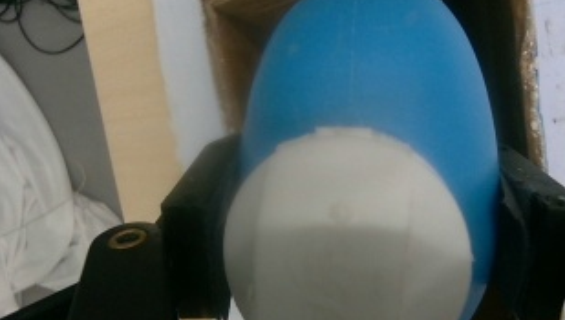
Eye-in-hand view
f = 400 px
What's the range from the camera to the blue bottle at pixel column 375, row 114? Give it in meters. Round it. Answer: 0.07m
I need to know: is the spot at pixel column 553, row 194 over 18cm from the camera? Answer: no
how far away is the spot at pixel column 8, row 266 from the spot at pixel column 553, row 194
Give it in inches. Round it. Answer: 60in
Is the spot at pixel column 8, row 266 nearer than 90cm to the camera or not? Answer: no
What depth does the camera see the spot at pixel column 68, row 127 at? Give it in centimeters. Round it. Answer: 123cm
